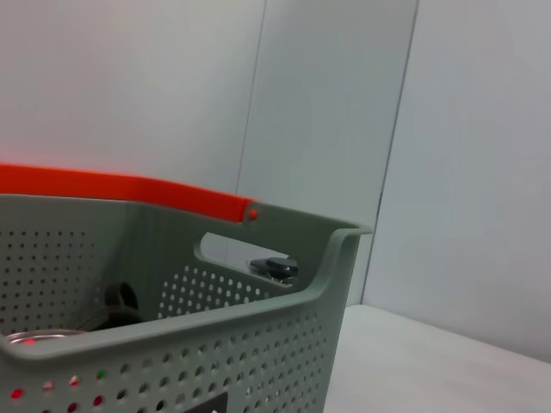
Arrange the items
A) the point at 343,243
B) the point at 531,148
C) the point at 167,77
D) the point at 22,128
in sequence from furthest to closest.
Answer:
the point at 531,148 > the point at 167,77 > the point at 22,128 > the point at 343,243

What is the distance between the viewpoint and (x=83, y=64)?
445 mm

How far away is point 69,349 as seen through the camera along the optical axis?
0.575 feet

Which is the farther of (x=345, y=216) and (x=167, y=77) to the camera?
(x=345, y=216)

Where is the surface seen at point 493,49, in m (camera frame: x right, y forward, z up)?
(0.355, 0.840, 0.255)

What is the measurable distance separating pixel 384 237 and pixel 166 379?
0.759 m

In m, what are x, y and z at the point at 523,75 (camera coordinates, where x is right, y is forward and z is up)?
(0.392, 0.818, 0.208)

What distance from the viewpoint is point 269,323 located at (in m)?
0.275

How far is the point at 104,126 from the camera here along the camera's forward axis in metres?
0.472

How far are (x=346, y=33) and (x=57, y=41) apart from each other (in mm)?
438

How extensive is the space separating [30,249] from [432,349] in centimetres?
56.7

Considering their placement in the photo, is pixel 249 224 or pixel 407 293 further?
pixel 407 293

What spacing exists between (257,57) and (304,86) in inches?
4.00

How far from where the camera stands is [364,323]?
0.835 m

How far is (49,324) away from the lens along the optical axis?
17.75 inches

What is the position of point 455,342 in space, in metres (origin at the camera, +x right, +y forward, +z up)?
(0.287, 0.817, -0.205)

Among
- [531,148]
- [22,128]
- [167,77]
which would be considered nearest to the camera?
[22,128]

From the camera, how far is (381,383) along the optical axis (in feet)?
1.994

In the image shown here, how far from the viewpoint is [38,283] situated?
437mm

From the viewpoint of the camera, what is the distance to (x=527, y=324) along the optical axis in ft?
2.691

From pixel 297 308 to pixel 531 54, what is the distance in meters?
0.707

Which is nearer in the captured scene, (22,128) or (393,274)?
(22,128)

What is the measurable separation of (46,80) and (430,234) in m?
0.670
